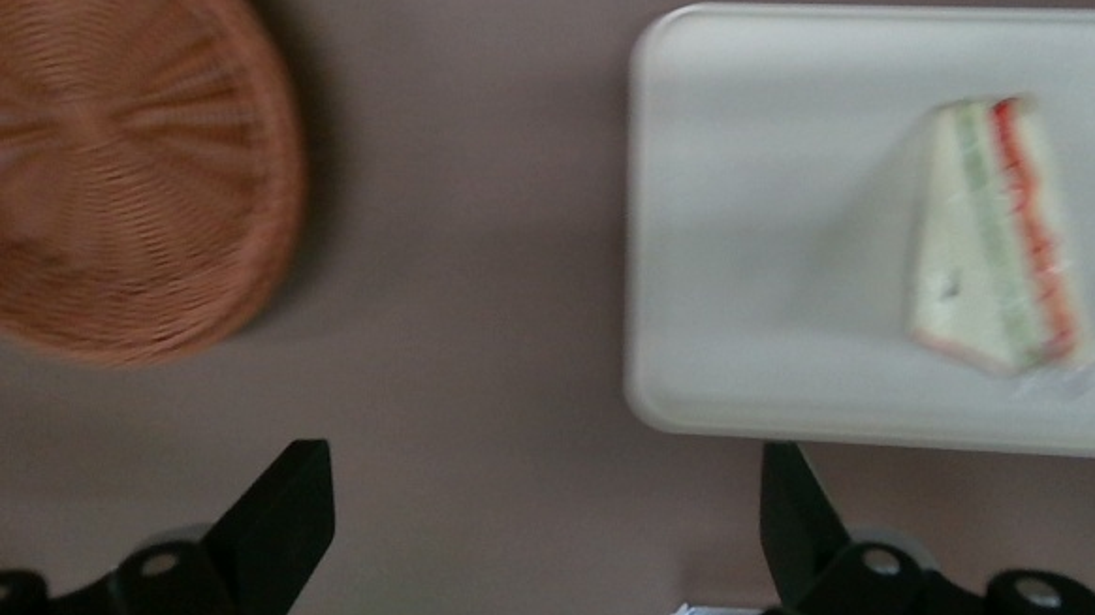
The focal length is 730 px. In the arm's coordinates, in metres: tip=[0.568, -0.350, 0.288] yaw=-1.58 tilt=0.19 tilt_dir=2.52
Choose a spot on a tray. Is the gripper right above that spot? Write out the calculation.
Tray: at (753, 228)
Spot straight below the gripper: (635, 156)
Gap right in the image ≈ 0.069 m
Gap up in the image ≈ -0.043 m
Image right, in the arm's axes = (cos(yaw), sin(yaw)) = (cos(-1.58), sin(-1.58)) = (-0.009, -1.000)
Image up, in the arm's axes = (-sin(yaw), cos(yaw)) = (1.000, -0.009)
Move = gap right × image right + gap up × image up = 0.069 × (-0.009, -1.000) + (-0.043) × (1.000, -0.009) = (-0.044, -0.069) m
Goal = tip + move = (0.568, -0.350) + (-0.044, -0.069) = (0.524, -0.419) m
Length of the move = √((-0.044)² + (-0.069)²) = 0.082 m
Lined up (within 0.02 m)? 0.082 ≥ 0.02, so no
